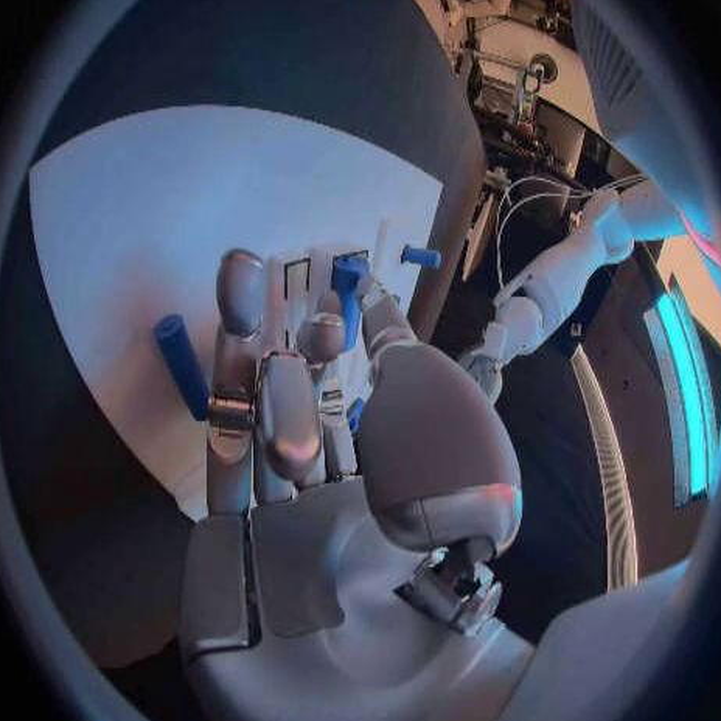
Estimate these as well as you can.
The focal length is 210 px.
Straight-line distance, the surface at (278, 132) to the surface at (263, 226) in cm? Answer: 4.2
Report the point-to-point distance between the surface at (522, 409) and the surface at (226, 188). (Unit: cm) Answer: 174.8
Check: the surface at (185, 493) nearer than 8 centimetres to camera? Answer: no
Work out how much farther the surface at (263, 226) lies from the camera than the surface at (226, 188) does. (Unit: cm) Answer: 2.5
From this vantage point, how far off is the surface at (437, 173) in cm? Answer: 23.1
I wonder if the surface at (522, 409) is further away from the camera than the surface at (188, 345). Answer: yes
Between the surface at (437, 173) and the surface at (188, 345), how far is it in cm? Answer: 31.3
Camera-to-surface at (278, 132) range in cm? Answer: 7.7
